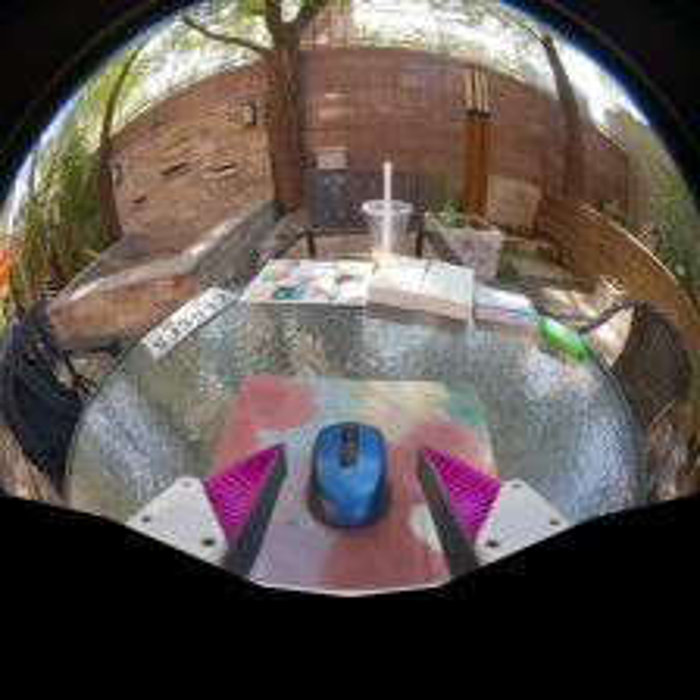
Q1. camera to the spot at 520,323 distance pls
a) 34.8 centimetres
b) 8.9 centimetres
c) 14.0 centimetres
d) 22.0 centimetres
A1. a

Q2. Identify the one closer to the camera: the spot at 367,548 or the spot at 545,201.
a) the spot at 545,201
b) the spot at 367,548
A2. b

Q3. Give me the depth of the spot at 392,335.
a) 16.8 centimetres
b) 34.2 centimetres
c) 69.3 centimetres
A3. b

